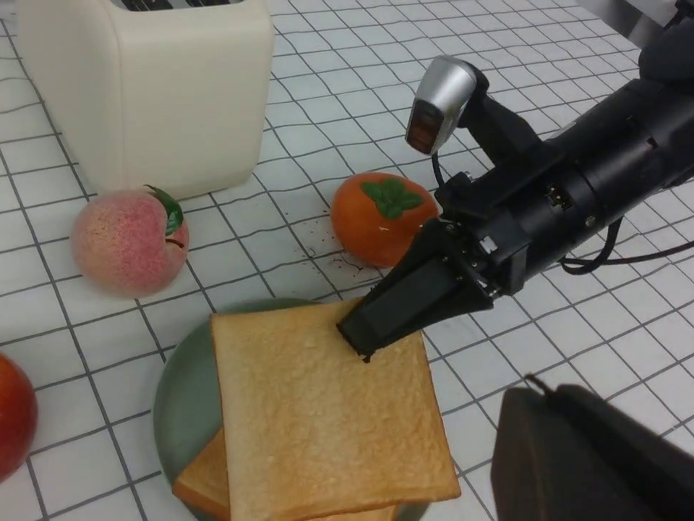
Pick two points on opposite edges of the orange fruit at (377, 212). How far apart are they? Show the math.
Actual size ≈ 7.5 cm
Opposite edges: (346, 249), (407, 179)
Size in pixels = √((407 − 346)² + (249 − 179)²) = 93 px
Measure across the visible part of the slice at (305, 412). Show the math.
Actual size ≈ 11.5 cm
Opposite edges: (223, 421), (435, 399)
Size in pixels = √((435 − 223)² + (421 − 399)²) = 213 px
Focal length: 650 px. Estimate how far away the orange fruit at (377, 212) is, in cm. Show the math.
Depth = focal length × actual size / size in pixels = 650 × 7.5 / 93 = 52.4 cm
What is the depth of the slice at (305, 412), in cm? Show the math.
Depth = focal length × actual size / size in pixels = 650 × 11.5 / 213 = 35.1 cm
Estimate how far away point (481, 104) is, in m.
0.347
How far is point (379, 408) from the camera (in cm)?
35.0
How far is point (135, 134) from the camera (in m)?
0.440
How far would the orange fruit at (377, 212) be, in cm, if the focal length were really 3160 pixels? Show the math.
Depth = focal length × actual size / size in pixels = 3160 × 7.5 / 93 = 254.8 cm
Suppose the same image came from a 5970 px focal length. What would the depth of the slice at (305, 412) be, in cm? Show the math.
Depth = focal length × actual size / size in pixels = 5970 × 11.5 / 213 = 322.3 cm
